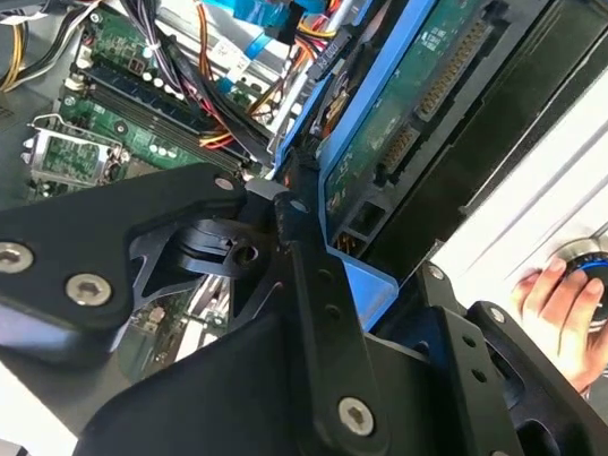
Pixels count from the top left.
please estimate depth for the spot at 599,303
No need to be exact.
Answer:
41 cm
Between the spot at 347,379 and the spot at 291,270, what's the distance? No need to be exact.
Answer:
3 cm
Estimate the camera's range to the spot at 56,29. No need to be exact.
Answer:
34 cm
From where this photo was taken, how far away is the spot at 243,226? No need to be exact.
Answer:
11 cm
Say how far the spot at 234,250 is from the spot at 408,316. No need to be exact.
Answer:
5 cm
For the log: distance between the spot at 243,226 and the spot at 56,29? No need to be exact.
Answer:
33 cm
If I'm looking through this camera, how far away is the spot at 234,250? No need to be exact.
Answer:
11 cm
what is distance of the spot at 291,270 to the camera
No need to be exact.
Answer:
9 cm
